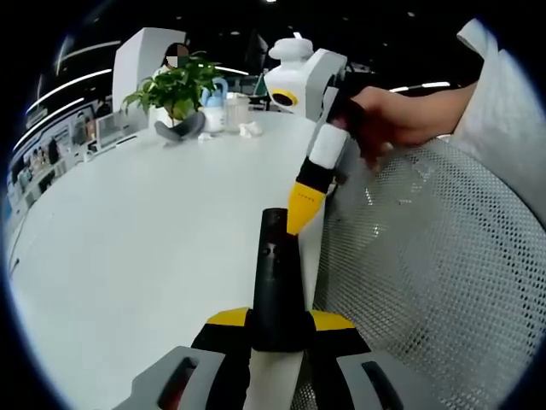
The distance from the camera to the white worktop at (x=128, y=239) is 6 inches.
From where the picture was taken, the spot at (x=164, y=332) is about 4 inches away.
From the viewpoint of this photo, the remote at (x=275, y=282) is 5 inches away.
